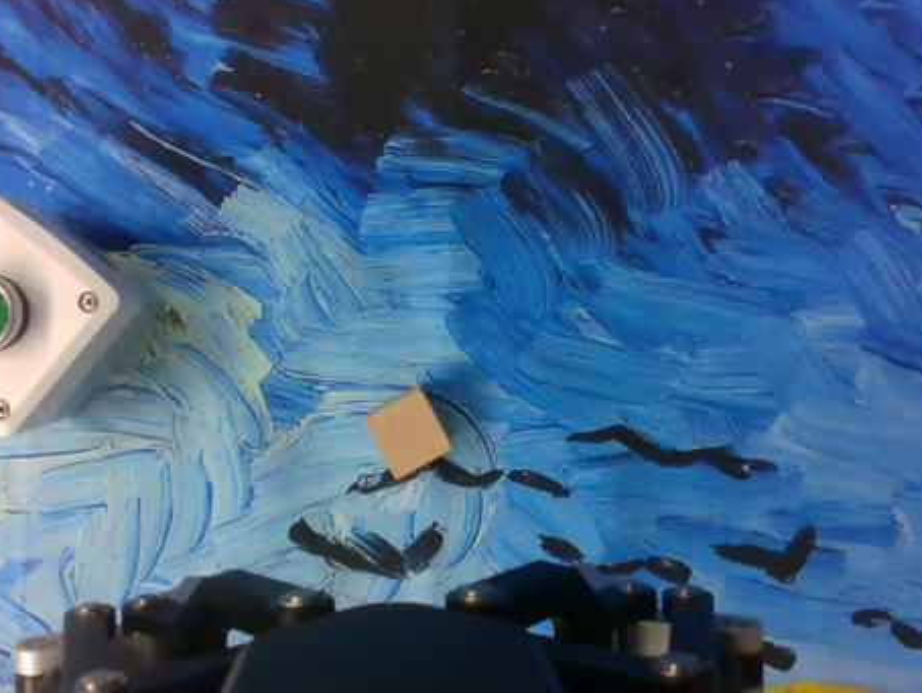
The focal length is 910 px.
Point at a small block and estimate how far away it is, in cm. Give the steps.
Location: (407, 429)
Endpoints: (391, 403), (425, 464)
Size in pixels = sqrt((425 - 391)^2 + (464 - 403)^2) = 70 px
Physical size: about 2.9 cm
Depth = focal length * physical size / size in pixels = 910 * 2.9 / 70 = 37.7 cm
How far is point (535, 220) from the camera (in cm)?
42.2
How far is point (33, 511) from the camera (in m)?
0.417
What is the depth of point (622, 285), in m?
0.422
